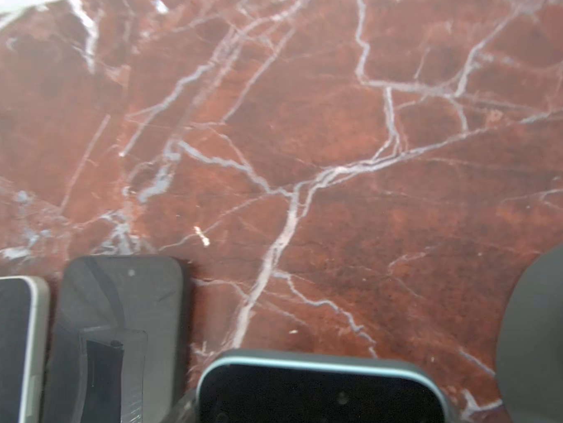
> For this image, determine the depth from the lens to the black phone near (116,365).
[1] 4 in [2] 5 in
2
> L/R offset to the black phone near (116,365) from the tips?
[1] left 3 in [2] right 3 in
1
